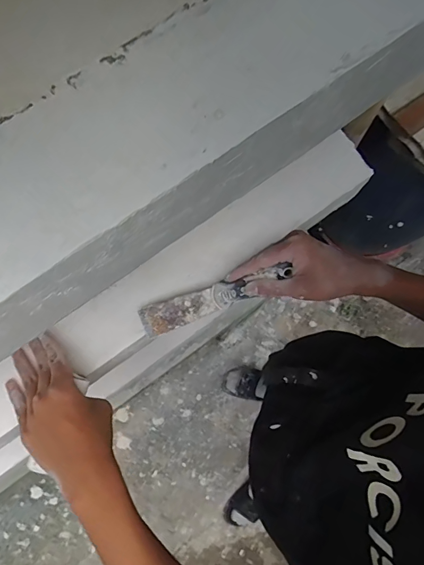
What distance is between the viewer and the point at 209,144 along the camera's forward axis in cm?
21.9

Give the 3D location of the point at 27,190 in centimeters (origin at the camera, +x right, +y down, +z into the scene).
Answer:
(-9.6, -4.8, 21.4)

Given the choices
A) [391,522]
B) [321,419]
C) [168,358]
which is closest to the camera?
[391,522]

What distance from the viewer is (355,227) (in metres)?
1.271

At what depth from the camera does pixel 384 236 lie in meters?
1.255

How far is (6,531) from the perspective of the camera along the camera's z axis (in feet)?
4.413

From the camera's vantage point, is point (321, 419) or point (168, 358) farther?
point (168, 358)

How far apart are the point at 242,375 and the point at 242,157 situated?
128.4 centimetres

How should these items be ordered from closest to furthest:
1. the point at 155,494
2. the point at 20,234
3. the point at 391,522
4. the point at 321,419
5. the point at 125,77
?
the point at 20,234 < the point at 125,77 < the point at 391,522 < the point at 321,419 < the point at 155,494

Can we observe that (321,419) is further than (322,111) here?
Yes

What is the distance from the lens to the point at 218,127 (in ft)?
0.723

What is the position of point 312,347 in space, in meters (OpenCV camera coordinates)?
(0.147, 0.096, 0.583)

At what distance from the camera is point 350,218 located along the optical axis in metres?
1.245

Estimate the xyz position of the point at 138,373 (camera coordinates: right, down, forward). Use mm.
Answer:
(-181, 224, 988)

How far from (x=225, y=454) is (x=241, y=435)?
8.8 centimetres

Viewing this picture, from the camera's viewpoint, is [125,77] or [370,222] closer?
[125,77]

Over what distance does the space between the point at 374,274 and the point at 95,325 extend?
1.047 ft

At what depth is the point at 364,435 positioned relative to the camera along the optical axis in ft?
1.186

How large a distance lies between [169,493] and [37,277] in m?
1.392

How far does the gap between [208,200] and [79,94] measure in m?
0.093

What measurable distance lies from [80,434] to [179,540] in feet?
3.969

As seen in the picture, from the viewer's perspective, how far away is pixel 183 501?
1.377 meters

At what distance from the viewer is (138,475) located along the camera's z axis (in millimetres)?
1398
